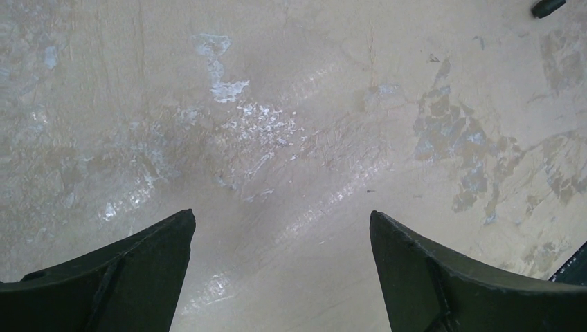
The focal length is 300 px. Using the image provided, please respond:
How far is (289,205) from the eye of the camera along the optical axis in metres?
0.276

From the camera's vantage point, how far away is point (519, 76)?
0.360 metres

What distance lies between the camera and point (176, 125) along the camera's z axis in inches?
9.46

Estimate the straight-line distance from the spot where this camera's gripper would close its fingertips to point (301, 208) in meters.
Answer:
0.133

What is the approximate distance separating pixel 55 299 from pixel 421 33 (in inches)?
13.81

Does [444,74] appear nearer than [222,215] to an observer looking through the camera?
No

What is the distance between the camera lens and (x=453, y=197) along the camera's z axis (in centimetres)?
33.9

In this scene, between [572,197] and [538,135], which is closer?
[538,135]

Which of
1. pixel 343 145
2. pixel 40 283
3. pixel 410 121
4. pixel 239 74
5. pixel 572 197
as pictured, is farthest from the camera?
pixel 572 197

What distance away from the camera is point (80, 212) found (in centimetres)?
22.3

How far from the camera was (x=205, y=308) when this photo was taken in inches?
10.16

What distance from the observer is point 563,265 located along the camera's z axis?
0.413m

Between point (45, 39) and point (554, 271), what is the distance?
617mm

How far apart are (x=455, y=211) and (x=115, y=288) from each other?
350 mm

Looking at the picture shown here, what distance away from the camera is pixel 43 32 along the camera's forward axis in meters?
0.208

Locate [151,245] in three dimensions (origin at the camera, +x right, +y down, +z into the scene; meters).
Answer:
(-0.051, 0.027, 0.102)

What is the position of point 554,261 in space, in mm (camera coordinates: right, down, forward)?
(355, 129, 406)

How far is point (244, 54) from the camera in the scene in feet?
0.832

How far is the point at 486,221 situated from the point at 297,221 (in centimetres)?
24.4

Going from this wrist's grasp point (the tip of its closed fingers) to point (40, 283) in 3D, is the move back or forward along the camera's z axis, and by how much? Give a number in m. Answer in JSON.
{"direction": "back", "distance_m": 0.084}

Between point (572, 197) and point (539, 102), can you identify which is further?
point (572, 197)

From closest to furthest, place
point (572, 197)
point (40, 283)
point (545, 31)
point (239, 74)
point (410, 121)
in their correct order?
point (40, 283) < point (239, 74) < point (410, 121) < point (545, 31) < point (572, 197)

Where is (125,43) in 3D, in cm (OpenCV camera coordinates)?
(-13.2, -9.5, 22.4)

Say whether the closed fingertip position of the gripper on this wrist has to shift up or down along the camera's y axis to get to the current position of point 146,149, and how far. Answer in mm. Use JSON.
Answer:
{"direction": "up", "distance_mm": 39}

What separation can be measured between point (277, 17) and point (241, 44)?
4.1 cm

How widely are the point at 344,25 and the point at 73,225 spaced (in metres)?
0.285

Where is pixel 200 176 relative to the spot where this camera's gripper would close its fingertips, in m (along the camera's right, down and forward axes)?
(-0.074, -0.018, 0.101)
